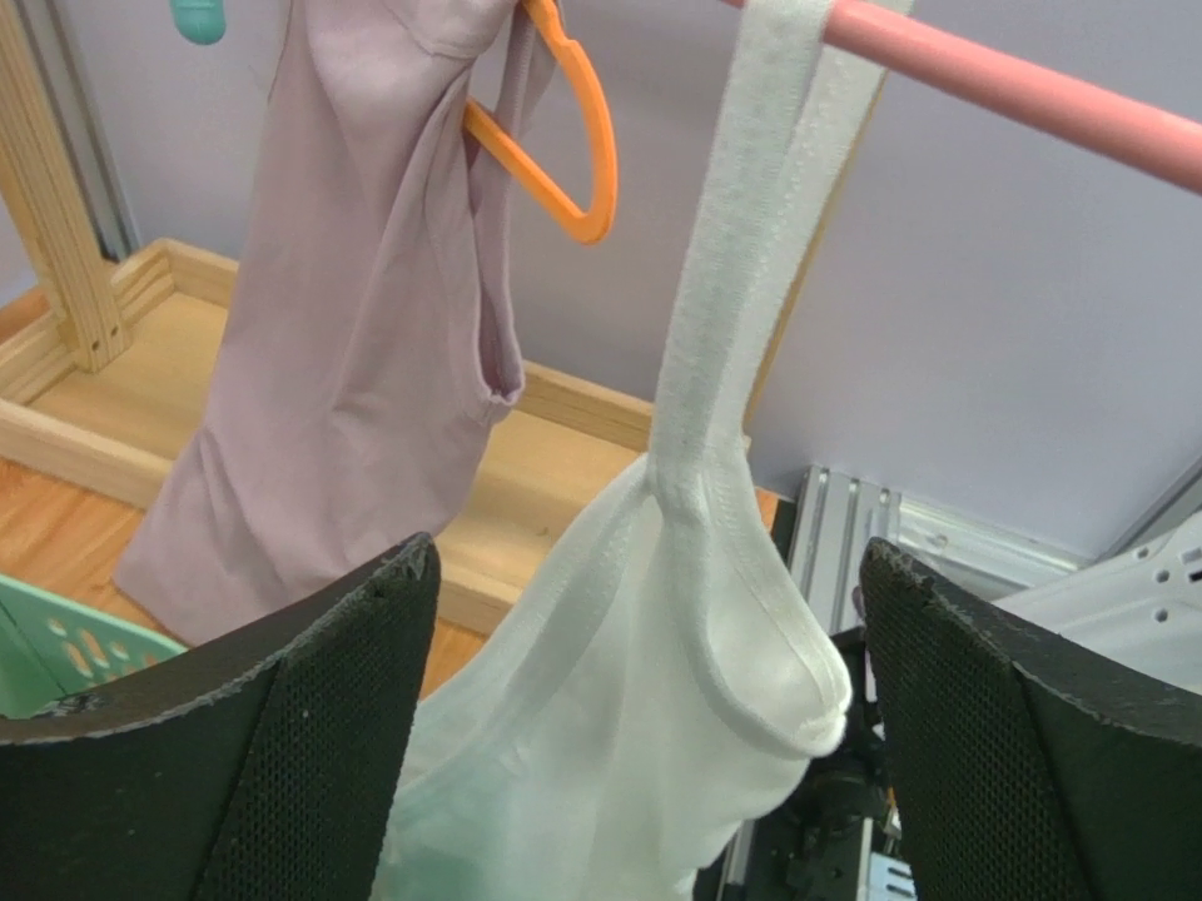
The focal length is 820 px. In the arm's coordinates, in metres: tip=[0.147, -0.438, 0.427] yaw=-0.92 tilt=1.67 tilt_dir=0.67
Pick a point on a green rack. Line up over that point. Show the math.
Green rack: pixel (10, 648)
Spot straight below the gripper: below the picture
Error right in the picture ≈ -0.200 m
Error up in the picture ≈ 0.061 m
Picture right, in the arm's axes = (cos(yaw), sin(yaw)) = (cos(-0.92), sin(-0.92)) = (0.606, -0.796)
Picture up, in the arm's axes = (-sin(yaw), cos(yaw)) = (0.796, 0.606)
Move = error right · picture right + error up · picture up = -0.200 · (0.606, -0.796) + 0.061 · (0.796, 0.606) = (-0.073, 0.196) m
Goal = tip + move = (0.147, -0.438) + (-0.073, 0.196) = (0.074, -0.242) m
Length of the move = √((-0.073)² + 0.196²) = 0.209 m
Lined up already (within 0.02 m)? 0.209 ≥ 0.02, so no
